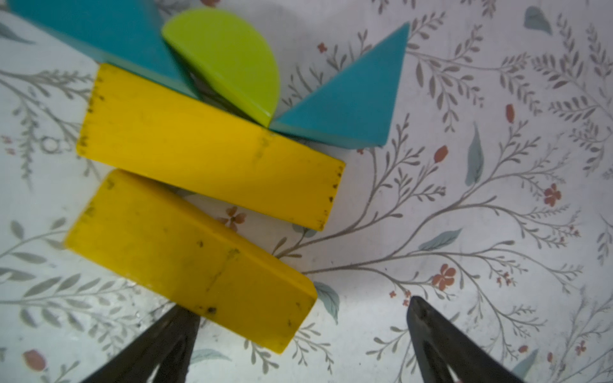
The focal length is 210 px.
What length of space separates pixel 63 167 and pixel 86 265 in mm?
37

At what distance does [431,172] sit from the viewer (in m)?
0.117

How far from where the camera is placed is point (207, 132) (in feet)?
0.253

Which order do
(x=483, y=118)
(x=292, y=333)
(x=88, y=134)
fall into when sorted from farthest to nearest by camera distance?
(x=483, y=118)
(x=292, y=333)
(x=88, y=134)

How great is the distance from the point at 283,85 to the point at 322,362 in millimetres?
135

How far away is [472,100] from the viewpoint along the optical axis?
0.383 feet

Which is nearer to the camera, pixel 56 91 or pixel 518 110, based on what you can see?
pixel 56 91

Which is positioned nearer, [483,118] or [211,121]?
[211,121]

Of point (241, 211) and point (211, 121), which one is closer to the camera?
point (211, 121)

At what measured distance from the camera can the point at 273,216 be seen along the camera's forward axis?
86mm

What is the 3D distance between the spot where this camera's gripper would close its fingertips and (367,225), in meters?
0.049

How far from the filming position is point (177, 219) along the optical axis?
0.251ft

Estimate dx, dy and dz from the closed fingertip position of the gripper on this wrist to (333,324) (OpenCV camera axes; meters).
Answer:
(0.015, 0.018, 0.020)

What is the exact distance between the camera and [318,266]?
0.358 ft

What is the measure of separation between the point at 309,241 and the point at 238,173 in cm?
4.8

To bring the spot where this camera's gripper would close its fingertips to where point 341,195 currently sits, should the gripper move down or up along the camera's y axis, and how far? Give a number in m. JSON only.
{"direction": "up", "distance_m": 0.047}

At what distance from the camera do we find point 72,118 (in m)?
0.080

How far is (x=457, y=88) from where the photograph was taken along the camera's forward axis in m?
0.114

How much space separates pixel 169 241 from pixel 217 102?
0.054m

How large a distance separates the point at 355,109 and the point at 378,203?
55mm

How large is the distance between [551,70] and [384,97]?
0.133m

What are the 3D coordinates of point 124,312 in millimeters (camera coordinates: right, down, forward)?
(-76, 50, 91)

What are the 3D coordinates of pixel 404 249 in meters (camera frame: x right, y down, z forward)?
(0.056, 0.032, 0.119)

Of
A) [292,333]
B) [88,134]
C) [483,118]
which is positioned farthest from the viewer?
[483,118]

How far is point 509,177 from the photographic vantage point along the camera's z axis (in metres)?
0.129

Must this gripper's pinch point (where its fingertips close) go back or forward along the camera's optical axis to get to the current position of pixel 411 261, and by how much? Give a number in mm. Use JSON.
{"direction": "forward", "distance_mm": 26}

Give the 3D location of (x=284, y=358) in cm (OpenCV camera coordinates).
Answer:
(-1.0, 8.3, 11.1)
